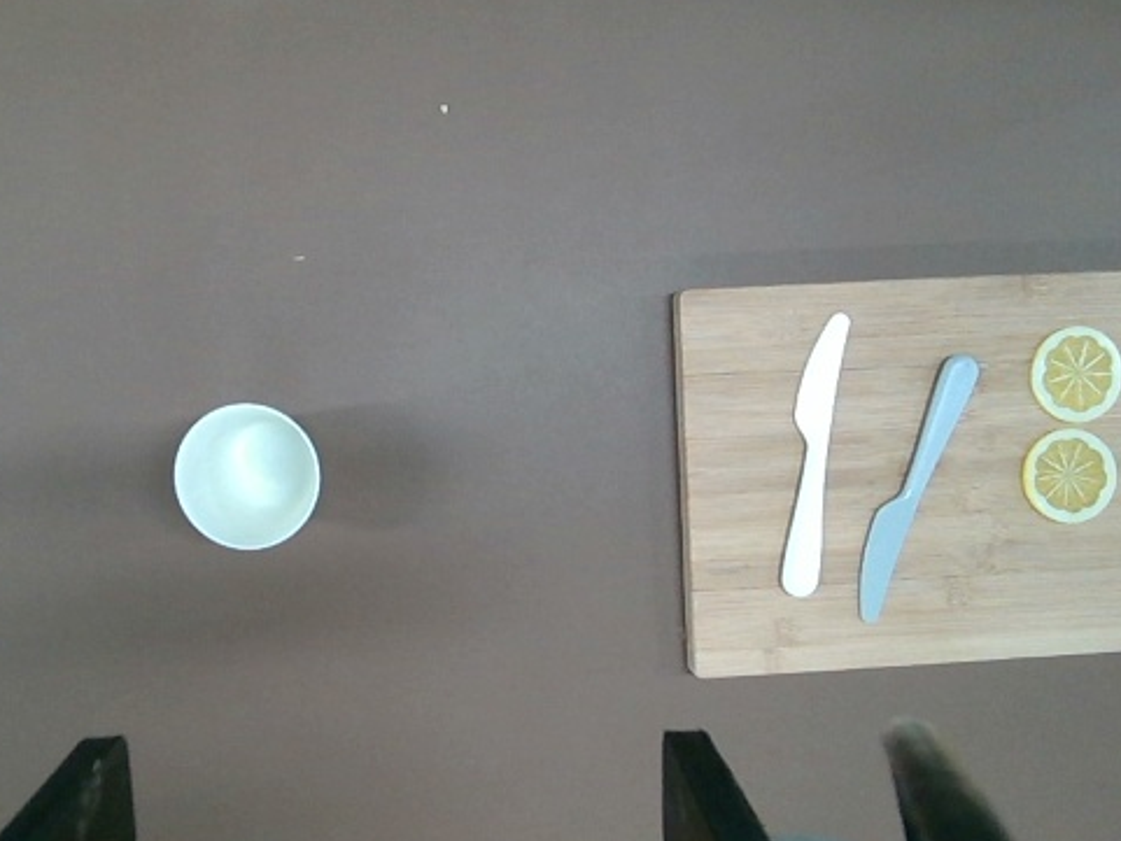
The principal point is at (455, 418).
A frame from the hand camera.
Suppose the camera sits at the origin with axes x right, y down, z forward. Where, in meters, is the cup?
(-0.122, 0.026, 0.526)
